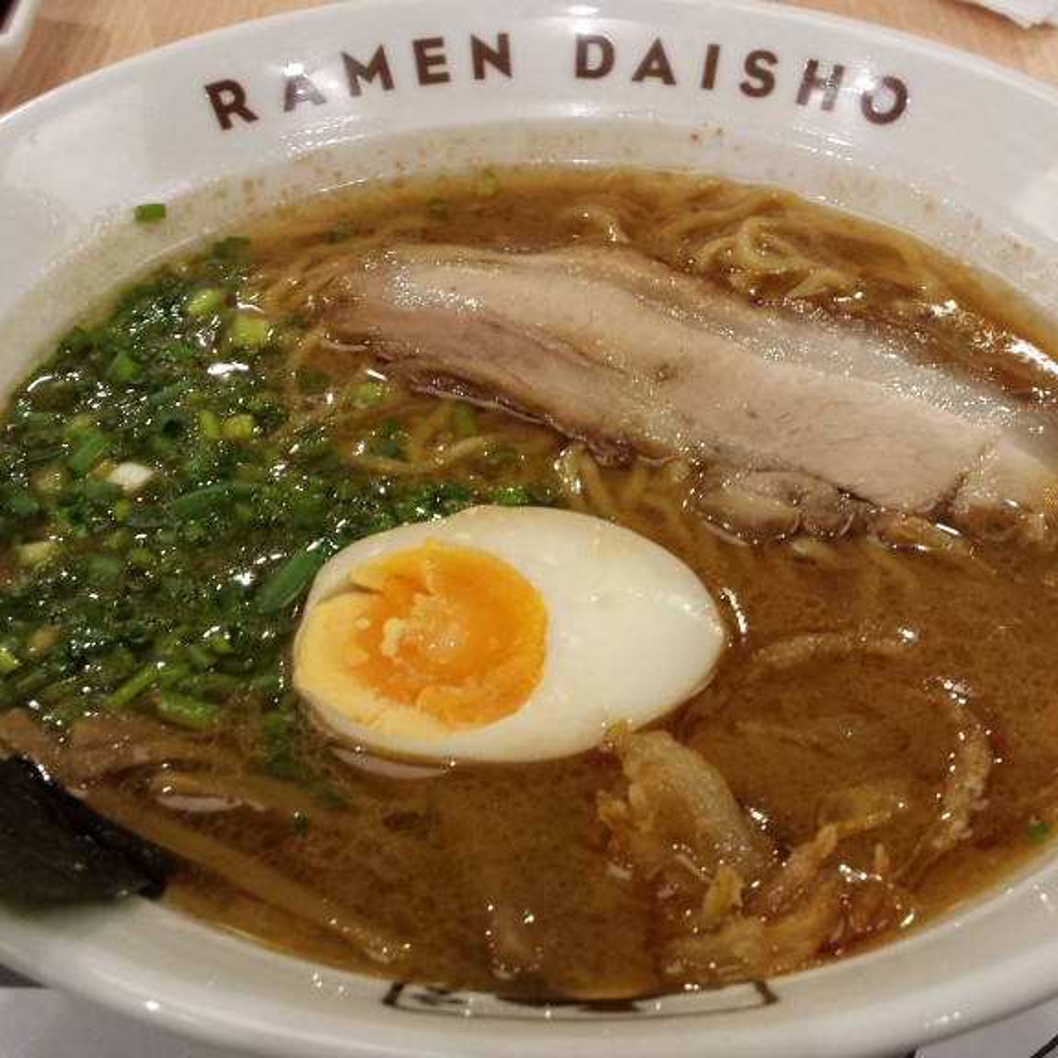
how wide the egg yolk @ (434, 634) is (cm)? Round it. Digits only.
3
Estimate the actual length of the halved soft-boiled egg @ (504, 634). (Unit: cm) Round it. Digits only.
5
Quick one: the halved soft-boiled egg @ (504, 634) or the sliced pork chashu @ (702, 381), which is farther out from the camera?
sliced pork chashu
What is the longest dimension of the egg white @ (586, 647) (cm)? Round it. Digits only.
6
